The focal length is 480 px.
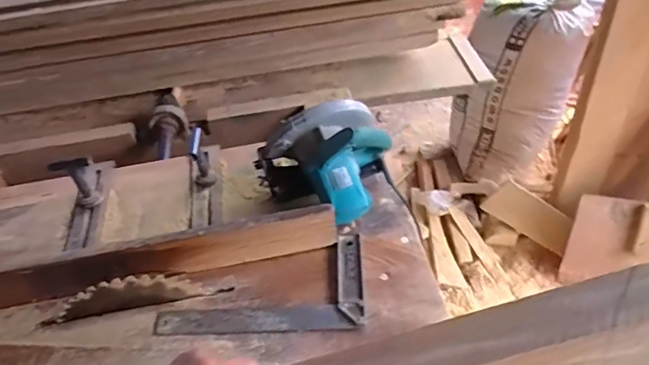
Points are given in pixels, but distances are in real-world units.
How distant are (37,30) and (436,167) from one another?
1.525m

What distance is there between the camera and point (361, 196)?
2.797 feet

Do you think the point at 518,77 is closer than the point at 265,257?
No

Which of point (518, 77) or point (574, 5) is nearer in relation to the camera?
point (574, 5)

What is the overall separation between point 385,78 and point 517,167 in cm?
74.3

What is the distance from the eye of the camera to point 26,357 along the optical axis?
772 mm

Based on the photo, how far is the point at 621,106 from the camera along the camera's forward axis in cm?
146.9

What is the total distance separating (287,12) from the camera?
4.273 ft

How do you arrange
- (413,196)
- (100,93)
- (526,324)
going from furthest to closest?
(413,196)
(100,93)
(526,324)

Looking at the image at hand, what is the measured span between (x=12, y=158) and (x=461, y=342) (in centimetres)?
128.9

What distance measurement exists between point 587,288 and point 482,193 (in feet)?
4.867

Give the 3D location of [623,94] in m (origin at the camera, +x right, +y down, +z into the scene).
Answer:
(0.911, -0.268, 1.448)

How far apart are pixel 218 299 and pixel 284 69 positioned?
32.39 inches

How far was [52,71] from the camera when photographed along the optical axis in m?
1.330

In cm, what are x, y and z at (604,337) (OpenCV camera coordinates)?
(22.0, 12.2, 37.5)

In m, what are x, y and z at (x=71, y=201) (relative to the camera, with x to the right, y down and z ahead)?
(-0.540, 0.041, 1.015)

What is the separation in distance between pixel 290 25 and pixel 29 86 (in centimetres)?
76.9

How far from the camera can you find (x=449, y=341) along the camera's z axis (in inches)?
15.71

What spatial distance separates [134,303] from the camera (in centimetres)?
81.2

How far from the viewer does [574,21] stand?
5.256ft

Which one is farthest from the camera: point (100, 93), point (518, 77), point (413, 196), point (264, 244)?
point (413, 196)

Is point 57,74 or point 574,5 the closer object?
point 57,74

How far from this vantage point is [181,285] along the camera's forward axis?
31.80 inches
